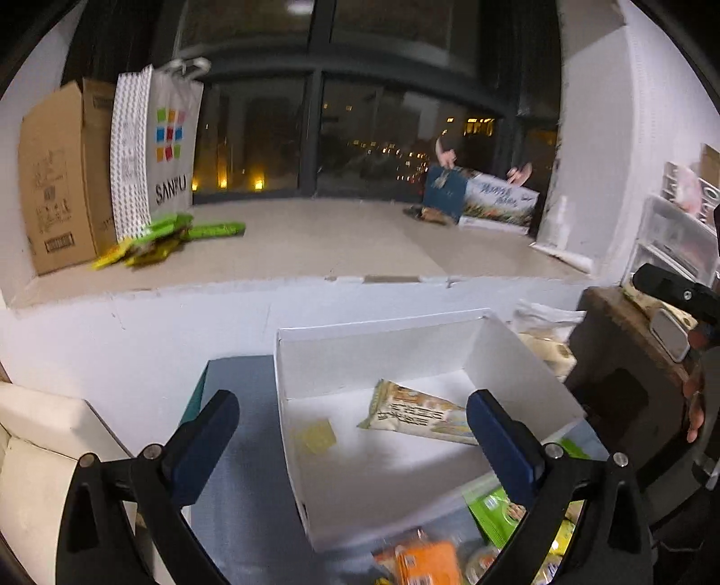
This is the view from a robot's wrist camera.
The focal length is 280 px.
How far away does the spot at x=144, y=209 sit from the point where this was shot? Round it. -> 43 cm
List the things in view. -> Open white box, snack packages, cardboard box, white shopping bag, window, blue and white box, plastic drawers, gripper fingers
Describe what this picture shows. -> Two dark gripper fingers are in front of an open white box holding a wrapped snack, below a windowsill with bags and boxes and a night view outside.
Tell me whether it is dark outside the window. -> Yes, it is dark.
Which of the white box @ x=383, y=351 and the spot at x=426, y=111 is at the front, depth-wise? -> The white box @ x=383, y=351
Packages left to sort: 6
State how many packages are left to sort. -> 6 packages
